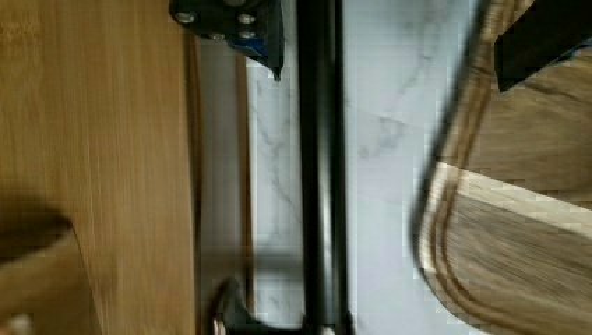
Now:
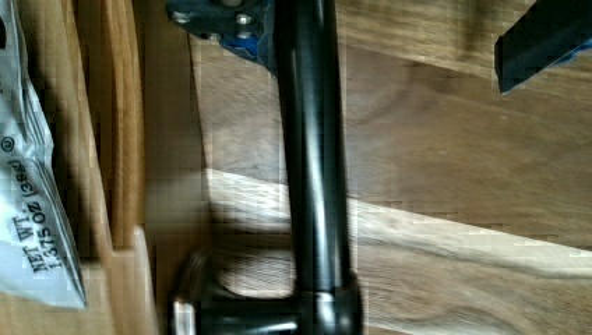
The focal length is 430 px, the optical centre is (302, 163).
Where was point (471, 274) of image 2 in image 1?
out of view
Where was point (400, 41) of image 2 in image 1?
out of view
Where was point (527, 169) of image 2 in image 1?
out of view
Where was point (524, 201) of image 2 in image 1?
out of view
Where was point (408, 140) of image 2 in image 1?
out of view
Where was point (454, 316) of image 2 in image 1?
out of view
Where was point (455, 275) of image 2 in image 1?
out of view
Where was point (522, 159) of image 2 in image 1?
out of view
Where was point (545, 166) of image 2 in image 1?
out of view
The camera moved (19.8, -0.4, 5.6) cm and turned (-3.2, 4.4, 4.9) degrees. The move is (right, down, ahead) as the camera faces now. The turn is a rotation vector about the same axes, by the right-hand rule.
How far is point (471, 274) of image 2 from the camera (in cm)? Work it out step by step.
Match in image 1: out of view, so can't triangulate
Depth ≈ 22.7 cm
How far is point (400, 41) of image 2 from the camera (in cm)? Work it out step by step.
Match in image 1: out of view, so can't triangulate
Depth ≈ 21.0 cm
